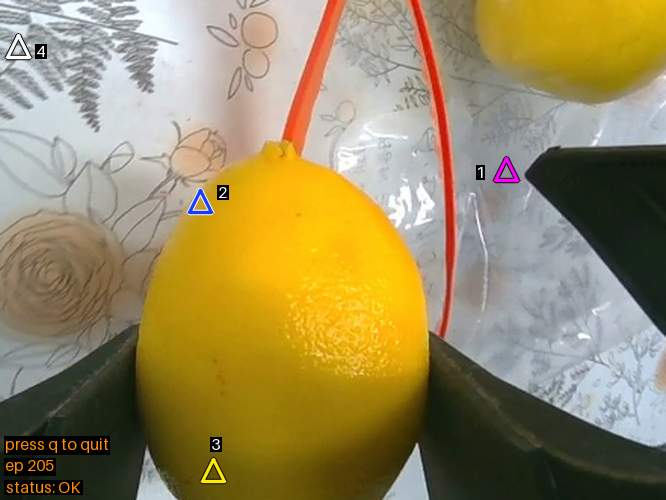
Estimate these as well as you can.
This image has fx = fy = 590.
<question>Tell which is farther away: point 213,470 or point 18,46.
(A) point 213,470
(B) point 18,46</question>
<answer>B</answer>
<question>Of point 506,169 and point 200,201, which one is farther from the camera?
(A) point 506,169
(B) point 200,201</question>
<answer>A</answer>
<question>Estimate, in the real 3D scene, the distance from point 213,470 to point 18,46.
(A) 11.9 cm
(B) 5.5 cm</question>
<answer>A</answer>
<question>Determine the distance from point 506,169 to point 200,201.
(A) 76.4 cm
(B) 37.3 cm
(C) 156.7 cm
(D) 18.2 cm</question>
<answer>D</answer>
